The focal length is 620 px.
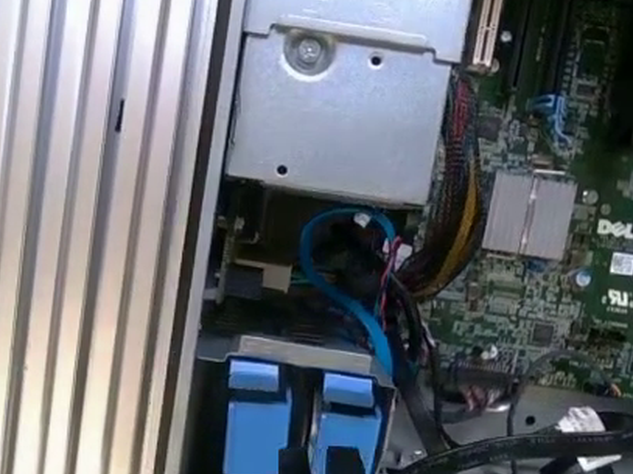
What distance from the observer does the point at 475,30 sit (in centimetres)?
32.6

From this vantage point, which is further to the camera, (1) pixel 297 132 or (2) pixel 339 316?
(2) pixel 339 316

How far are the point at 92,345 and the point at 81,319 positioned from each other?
0.68 inches

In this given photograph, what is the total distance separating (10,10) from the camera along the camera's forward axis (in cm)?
34.1

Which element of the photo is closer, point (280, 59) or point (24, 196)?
point (280, 59)

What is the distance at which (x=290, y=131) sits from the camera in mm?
189

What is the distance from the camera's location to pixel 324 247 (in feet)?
0.93

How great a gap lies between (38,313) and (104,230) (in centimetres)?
6.5

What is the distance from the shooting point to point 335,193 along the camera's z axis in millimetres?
191

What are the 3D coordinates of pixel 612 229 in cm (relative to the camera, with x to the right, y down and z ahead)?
(15.9, -0.4, 34.5)

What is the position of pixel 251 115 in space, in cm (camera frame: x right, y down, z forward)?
(-2.0, -3.6, 18.8)

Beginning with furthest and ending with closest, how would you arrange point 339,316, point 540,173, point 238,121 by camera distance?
point 540,173 > point 339,316 > point 238,121

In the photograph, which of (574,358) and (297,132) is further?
(574,358)

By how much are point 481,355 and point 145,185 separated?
0.693 feet

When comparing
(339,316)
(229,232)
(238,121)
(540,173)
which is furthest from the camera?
(540,173)

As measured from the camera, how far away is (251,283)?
0.21m

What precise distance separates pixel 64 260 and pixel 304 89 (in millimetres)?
226

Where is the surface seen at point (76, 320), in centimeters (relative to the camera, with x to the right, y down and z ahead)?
(-14.3, 5.0, 35.5)

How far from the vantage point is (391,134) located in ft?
0.63

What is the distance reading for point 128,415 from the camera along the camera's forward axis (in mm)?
359

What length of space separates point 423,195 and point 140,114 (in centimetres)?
21.5

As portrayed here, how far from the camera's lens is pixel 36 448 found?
0.36 m

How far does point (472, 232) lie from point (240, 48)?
0.418 feet
